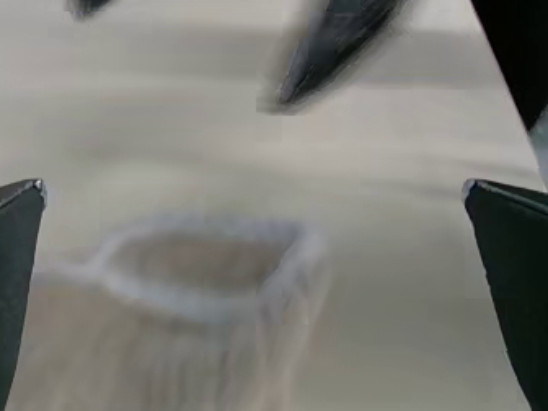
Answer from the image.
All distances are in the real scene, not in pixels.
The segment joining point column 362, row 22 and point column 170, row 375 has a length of 14.3 cm.
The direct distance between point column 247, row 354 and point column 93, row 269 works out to 7.4 cm.
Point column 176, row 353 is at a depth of 23.3 cm.
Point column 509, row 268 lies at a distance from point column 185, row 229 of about 20.0 cm.
